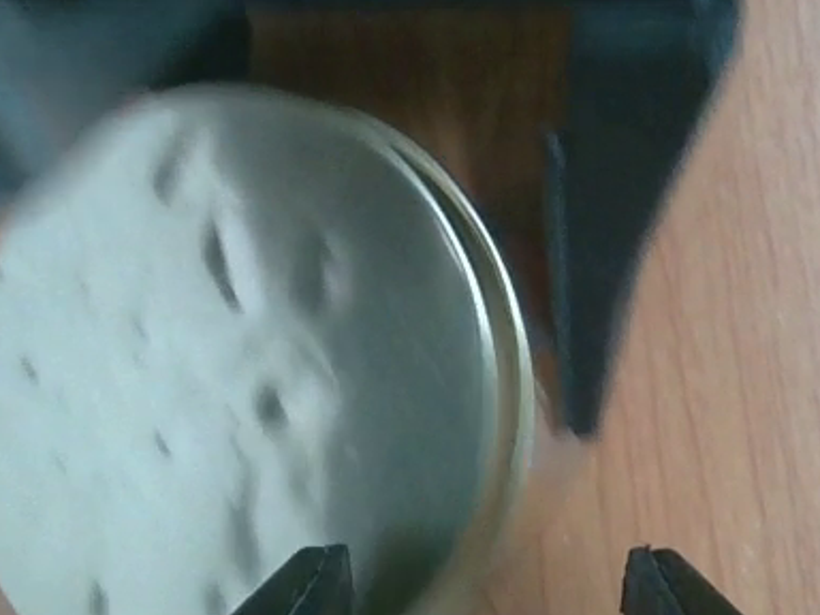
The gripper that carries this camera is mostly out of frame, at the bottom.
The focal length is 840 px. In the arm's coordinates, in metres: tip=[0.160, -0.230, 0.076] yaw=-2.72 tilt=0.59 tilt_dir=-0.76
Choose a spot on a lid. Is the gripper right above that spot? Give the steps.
Lid: at (229, 359)
Going straight down, the gripper lands at: (578, 518)
Gap right in the image ≈ -0.037 m
Gap up in the image ≈ 0.028 m
Image right, in the arm's axes = (cos(yaw), sin(yaw)) = (cos(-2.72), sin(-2.72)) = (-0.912, -0.409)
Image up, in the arm's axes = (-sin(yaw), cos(yaw)) = (0.409, -0.912)
Move = gap right · image right + gap up · image up = -0.037 · (-0.912, -0.409) + 0.028 · (0.409, -0.912) = (0.045, -0.010) m
Goal = tip + move = (0.160, -0.230) + (0.045, -0.010) = (0.205, -0.240) m
Distance to move = √(0.045² + (-0.010)²) = 0.046 m
Lined up (within 0.02 m)? 0.046 ≥ 0.02, so no
